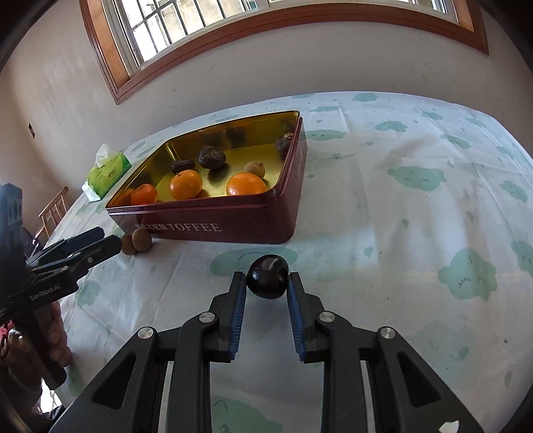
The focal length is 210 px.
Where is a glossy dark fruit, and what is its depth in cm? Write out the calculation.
Position in the image: (268, 281)
Endpoints: (266, 298), (268, 254)
Apparent size = √((268 − 266)² + (298 − 254)²) = 44 px
Physical size ≈ 2.6 cm
Distance = focal length × physical size / apparent size = 210 × 2.6 / 44 = 12.4 cm
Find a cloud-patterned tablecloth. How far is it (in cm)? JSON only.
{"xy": [416, 207], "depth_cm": 14.9}
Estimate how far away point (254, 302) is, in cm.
13.7
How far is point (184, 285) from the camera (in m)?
0.162
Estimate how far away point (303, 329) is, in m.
0.070
